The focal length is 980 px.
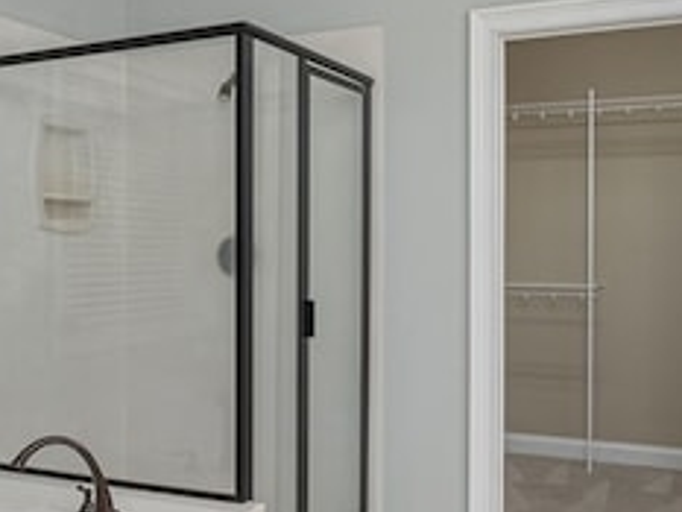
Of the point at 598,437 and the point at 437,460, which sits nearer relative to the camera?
the point at 437,460

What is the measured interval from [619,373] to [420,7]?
8.90 ft

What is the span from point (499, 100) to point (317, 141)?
0.70m

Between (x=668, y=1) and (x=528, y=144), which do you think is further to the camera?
(x=528, y=144)

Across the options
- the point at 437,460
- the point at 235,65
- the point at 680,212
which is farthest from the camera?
the point at 680,212

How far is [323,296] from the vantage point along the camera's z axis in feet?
10.6

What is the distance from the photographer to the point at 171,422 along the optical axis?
2.90m

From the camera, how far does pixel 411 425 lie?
3.56 meters

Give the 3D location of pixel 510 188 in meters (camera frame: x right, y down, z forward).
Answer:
(0.93, -0.38, 5.63)

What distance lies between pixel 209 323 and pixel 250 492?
50cm

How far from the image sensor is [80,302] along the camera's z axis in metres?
3.01

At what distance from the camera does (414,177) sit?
3.54m

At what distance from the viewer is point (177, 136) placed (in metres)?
2.87

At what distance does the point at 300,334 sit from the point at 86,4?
161 centimetres

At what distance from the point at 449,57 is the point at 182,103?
108cm

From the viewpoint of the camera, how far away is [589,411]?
5.41 m

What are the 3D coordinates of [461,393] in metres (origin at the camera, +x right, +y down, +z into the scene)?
(0.41, 0.48, 3.49)

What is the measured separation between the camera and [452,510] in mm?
3508

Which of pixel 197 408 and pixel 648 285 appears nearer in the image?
pixel 197 408

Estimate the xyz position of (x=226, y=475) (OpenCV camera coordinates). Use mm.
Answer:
(-332, 628, 2786)

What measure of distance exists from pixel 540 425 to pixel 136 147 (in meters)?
3.43

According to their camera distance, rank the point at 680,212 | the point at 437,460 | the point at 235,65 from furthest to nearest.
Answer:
1. the point at 680,212
2. the point at 437,460
3. the point at 235,65

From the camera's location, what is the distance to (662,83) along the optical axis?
5272mm
